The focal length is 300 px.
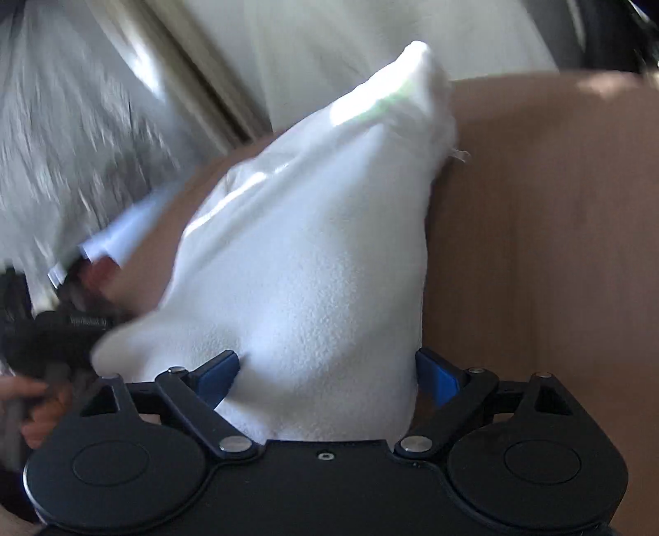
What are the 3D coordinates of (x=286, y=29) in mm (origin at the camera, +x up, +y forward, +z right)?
(703, 615, -113)

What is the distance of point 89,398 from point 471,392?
0.11m

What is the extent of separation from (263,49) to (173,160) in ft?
1.93

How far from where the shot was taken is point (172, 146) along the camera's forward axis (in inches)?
40.97

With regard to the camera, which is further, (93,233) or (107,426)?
(93,233)

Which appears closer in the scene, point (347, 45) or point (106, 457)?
point (106, 457)

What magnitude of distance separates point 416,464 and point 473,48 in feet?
2.54

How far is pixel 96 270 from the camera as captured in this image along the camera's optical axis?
62.8cm

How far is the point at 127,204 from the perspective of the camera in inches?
34.81

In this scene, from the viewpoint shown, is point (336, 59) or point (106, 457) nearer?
point (106, 457)

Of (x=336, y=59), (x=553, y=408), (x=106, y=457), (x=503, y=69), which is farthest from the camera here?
(x=336, y=59)

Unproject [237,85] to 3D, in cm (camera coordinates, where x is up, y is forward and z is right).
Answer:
(89.3, 110.7, -39.8)

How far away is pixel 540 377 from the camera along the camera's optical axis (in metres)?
0.08

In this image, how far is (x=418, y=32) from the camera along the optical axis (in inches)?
19.73

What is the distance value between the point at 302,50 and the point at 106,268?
30.52 inches

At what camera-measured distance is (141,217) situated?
3.101ft

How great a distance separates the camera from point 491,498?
3.9cm

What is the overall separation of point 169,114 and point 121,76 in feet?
0.94

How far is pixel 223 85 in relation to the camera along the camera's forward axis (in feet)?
3.46

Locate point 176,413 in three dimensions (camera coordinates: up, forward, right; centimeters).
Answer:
(-3.3, 7.1, -4.1)

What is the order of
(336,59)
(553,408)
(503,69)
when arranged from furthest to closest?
(336,59), (503,69), (553,408)

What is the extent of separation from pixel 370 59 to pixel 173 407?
0.79 meters

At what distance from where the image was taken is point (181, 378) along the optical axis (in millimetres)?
92
